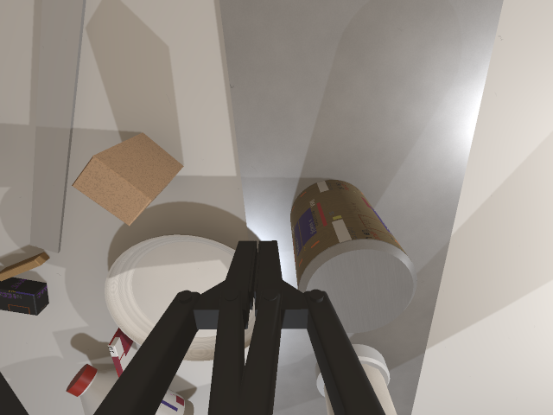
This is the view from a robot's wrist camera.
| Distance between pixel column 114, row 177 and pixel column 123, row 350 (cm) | 23.8 |
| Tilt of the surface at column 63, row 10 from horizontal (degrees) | 0 |
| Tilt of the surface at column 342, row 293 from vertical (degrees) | 90 |
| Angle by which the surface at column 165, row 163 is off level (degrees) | 90 |
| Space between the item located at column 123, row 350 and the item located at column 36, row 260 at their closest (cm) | 10.4 |
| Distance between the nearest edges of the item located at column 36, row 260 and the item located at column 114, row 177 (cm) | 14.4 |
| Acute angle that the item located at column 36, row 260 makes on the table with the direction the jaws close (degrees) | 21 |
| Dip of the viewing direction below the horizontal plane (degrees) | 65 |
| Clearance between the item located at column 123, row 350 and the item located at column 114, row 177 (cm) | 18.0 |
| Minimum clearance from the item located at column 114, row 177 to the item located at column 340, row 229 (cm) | 10.4 |
